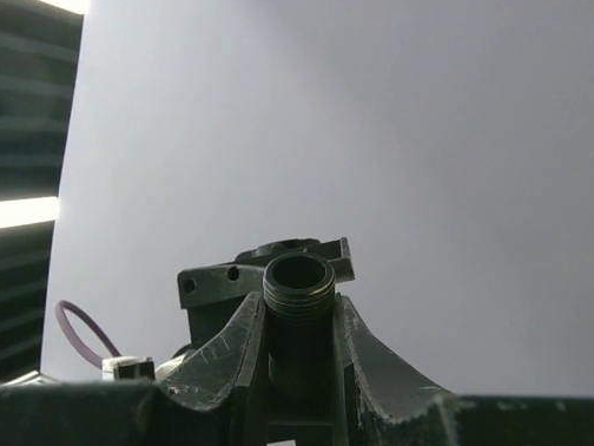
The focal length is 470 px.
Estimate the distance between the camera and the surface at (579,251).
A. 0.838 metres B. 0.499 metres
B
Let me know the depth of the surface at (144,162).
A. 1.257 metres B. 0.719 metres C. 2.196 metres
B
Please tell me whether the surface at (460,184) or the surface at (196,365) is farther from the camera.
A. the surface at (460,184) B. the surface at (196,365)
A
From the camera, how far is the surface at (435,133)?
A. 0.184 metres B. 0.547 metres C. 0.106 metres D. 0.317 metres
B
Straight-line distance, the surface at (579,251) to the surface at (460,184)?
A. 0.228 metres B. 0.148 metres
B
What's the distance to the surface at (337,72) from the camera position?
A. 0.352 metres B. 0.586 metres
B
